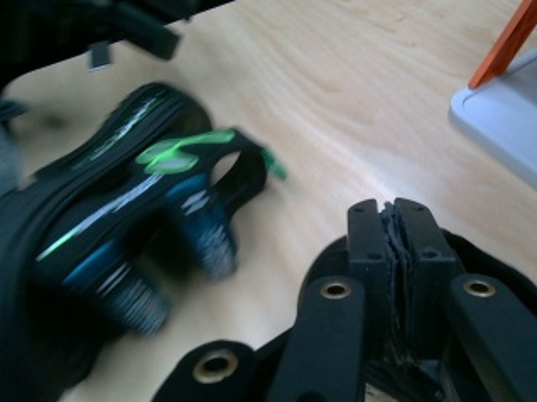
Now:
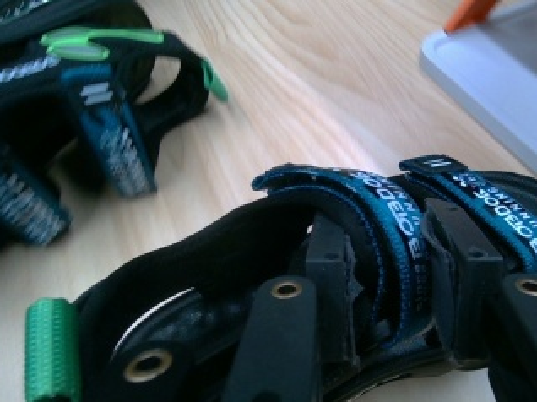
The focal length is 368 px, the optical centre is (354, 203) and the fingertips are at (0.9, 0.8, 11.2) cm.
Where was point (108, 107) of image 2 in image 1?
[205, 211]
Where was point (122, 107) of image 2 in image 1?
[215, 207]
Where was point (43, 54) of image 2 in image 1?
[144, 174]
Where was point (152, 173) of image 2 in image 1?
[234, 257]
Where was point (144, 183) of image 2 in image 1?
[229, 267]
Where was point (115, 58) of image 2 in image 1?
[202, 163]
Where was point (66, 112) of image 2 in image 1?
[168, 223]
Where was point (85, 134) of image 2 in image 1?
[185, 239]
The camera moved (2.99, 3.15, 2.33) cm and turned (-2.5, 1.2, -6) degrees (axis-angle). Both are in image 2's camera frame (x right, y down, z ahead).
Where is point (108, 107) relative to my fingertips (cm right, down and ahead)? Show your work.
In image 1: (205, 211)
Lens distortion: small
Without the rotation = (205, 211) rotated by (2.5, -1.2, 6) degrees = (197, 179)
Disparity in x = 197 - 108 = 89 px
Pixels from centre = 197 - 354 = -157 px
Depth = (focal length * move right - pixels from centre * move ahead) / disparity = (368 * 2.99 - (-157) * 2.33) / 89 = (1100.32 - (-365.81)) / 89 = 1466.13 / 89 = 16.5 cm
Right of the camera ~ -11.2 cm
Down from the camera ~ -4.4 cm
From the fingertips = (right, down, depth) - fingertips = (-11.2, -4.4, 16.5) - (0.9, 0.8, 11.2) = (-12.1, -5.2, 5.3) cm
Is that point where the fingertips would close? no
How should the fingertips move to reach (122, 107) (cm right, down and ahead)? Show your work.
In image 1: (215, 207)
Lens distortion: small
Without the rotation = (215, 207) rotated by (2.5, -1.2, 6) degrees = (207, 176)
Disparity in x = 207 - 122 = 85 px
Pixels from centre = 207 - 354 = -147 px
Depth = (focal length * move right - pixels from centre * move ahead) / disparity = (368 * 2.99 - (-147) * 2.33) / 85 = (1100.32 - (-342.51)) / 85 = 1442.83 / 85 = 17.0 cm
Right of the camera ~ -10.9 cm
Down from the camera ~ -4.5 cm
From the fingertips = (right, down, depth) - fingertips = (-10.9, -4.5, 17.0) - (0.9, 0.8, 11.2) = (-11.8, -5.3, 5.8) cm
Is that point where the fingertips would close? no
